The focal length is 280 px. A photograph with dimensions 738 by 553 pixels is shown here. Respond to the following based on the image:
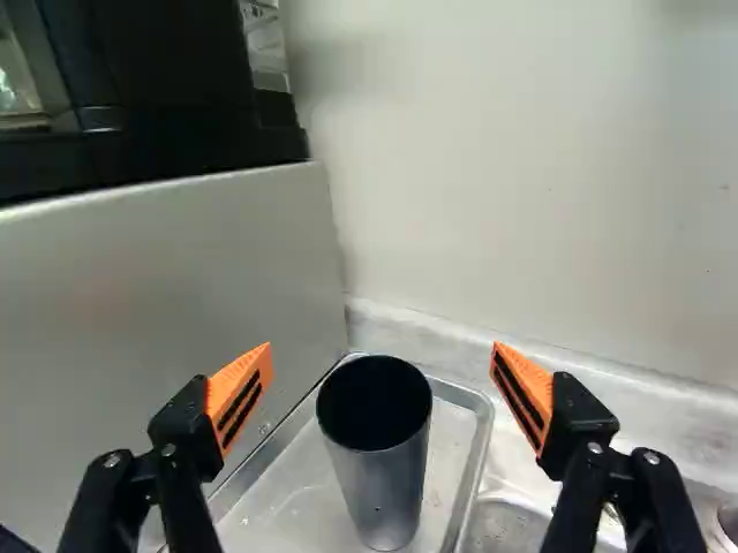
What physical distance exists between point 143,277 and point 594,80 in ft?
1.32

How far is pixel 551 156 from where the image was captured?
0.915 ft

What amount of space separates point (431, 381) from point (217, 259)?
12.70 inches

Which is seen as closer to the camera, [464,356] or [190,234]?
[190,234]

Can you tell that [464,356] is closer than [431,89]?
No

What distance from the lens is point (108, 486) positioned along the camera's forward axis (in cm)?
9.1

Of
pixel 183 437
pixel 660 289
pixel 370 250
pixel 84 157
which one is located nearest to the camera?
pixel 183 437

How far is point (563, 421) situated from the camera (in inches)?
4.14

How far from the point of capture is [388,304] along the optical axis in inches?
18.33

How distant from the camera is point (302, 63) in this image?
1.194ft

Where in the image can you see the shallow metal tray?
(278, 507)

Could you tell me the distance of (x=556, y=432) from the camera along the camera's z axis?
0.370 feet

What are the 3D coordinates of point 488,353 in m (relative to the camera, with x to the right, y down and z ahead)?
(0.151, 0.090, 0.384)

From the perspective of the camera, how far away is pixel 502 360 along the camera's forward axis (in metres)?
0.16

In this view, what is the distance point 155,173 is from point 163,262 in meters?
0.06

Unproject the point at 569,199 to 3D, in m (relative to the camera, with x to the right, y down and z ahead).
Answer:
(0.199, -0.093, 0.288)

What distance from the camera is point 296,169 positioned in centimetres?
29.2

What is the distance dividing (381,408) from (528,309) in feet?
0.76
